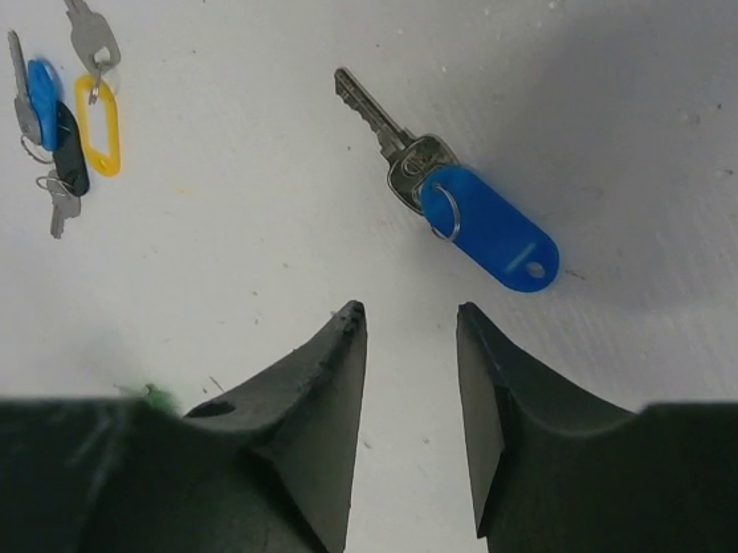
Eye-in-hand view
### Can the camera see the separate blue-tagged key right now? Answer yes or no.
yes

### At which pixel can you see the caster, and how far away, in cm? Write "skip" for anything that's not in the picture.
skip

